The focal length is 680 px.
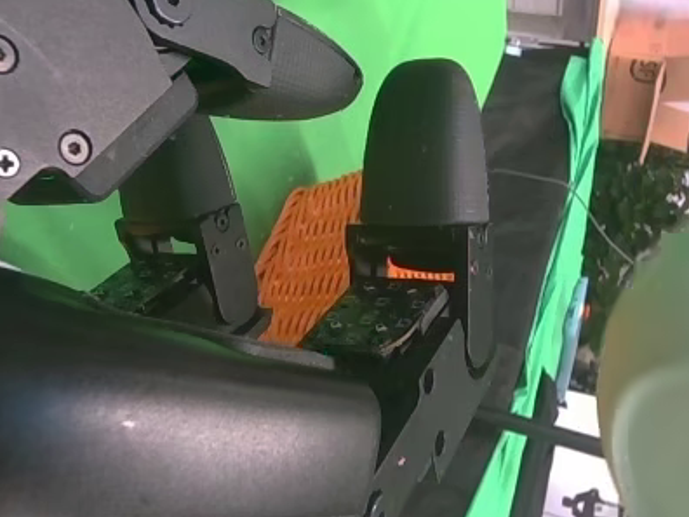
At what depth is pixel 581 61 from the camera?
1268 millimetres

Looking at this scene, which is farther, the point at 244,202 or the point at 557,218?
the point at 557,218

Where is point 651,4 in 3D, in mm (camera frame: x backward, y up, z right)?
(-2257, 891, 1076)

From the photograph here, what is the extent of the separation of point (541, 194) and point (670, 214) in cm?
378.7

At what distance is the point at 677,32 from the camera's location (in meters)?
2.177

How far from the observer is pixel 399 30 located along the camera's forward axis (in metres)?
0.534

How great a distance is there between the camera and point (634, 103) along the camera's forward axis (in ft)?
7.492

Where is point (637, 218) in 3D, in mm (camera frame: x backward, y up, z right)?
(-4447, 271, 1989)

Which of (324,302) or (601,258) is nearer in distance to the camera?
(324,302)

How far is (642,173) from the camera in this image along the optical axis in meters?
4.427

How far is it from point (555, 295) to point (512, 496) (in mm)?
341

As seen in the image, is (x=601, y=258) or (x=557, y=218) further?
(x=601, y=258)

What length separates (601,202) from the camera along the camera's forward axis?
449.4 cm

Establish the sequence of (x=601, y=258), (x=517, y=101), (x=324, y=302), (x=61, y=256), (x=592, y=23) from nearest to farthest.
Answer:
(x=61, y=256), (x=324, y=302), (x=517, y=101), (x=592, y=23), (x=601, y=258)

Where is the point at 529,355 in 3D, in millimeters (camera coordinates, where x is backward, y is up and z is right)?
(-1010, -147, 280)

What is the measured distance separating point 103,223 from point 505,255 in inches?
34.95

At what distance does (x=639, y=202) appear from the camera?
4.439 m

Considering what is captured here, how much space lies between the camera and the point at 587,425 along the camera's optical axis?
1.997 meters

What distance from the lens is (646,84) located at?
2.214 m

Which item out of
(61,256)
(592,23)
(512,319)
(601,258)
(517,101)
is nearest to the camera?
(61,256)

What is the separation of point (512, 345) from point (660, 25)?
173.3cm

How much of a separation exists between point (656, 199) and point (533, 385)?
389.6 cm

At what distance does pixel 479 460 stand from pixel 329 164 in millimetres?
578
